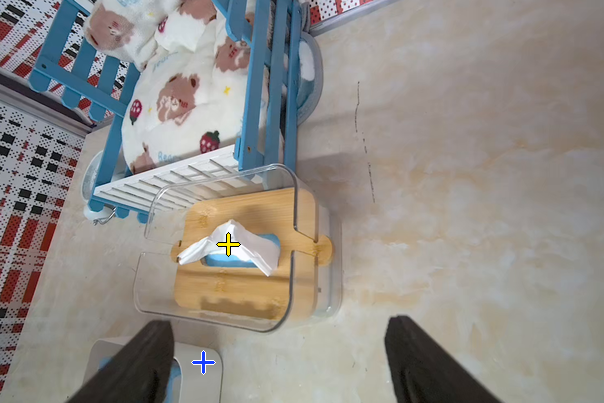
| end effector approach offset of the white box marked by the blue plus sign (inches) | 4.9 |
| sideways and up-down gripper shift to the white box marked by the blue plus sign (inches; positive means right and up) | -3.2, -8.3 |
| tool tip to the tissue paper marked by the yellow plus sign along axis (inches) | 5.3 |
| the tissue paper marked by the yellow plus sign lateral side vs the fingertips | left |
